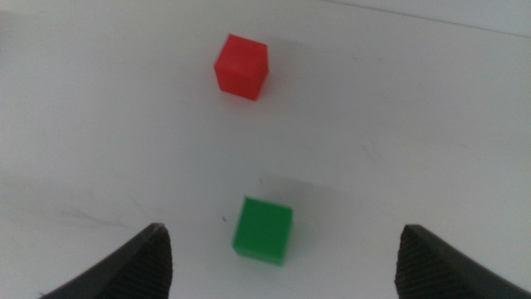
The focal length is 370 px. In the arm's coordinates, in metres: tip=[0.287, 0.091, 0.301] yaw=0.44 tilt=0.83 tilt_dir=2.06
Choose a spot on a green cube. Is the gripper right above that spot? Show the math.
Green cube: pixel (263, 229)
Spot straight below the gripper: below the picture
Gap right in the picture ≈ -0.021 m
Gap up in the picture ≈ 0.073 m
Picture right, in the arm's axes = (cos(yaw), sin(yaw)) = (cos(0.44), sin(0.44)) = (0.905, 0.426)
Picture up, in the arm's axes = (-sin(yaw), cos(yaw)) = (-0.426, 0.905)
Move = gap right × picture right + gap up × picture up = -0.021 × (0.905, 0.426) + 0.073 × (-0.426, 0.905) = (-0.050, 0.057) m
Goal = tip + move = (0.287, 0.091) + (-0.050, 0.057) = (0.237, 0.148) m
Length of the move = √((-0.050)² + 0.057²) = 0.076 m
Lined up (within 0.02 m)? 0.076 ≥ 0.02, so no
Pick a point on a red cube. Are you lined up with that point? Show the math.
Red cube: pixel (241, 66)
Spot straight below the gripper: below the picture
Gap right in the picture ≈ -0.048 m
Gap up in the picture ≈ 0.270 m
Picture right, in the arm's axes = (cos(yaw), sin(yaw)) = (cos(0.44), sin(0.44)) = (0.905, 0.426)
Picture up, in the arm's axes = (-sin(yaw), cos(yaw)) = (-0.426, 0.905)
Move = gap right × picture right + gap up × picture up = -0.048 × (0.905, 0.426) + 0.270 × (-0.426, 0.905) = (-0.158, 0.224) m
Goal = tip + move = (0.287, 0.091) + (-0.158, 0.224) = (0.129, 0.315) m
Length of the move = √((-0.158)² + 0.224²) = 0.274 m
Lined up (within 0.02 m)? 0.274 ≥ 0.02, so no
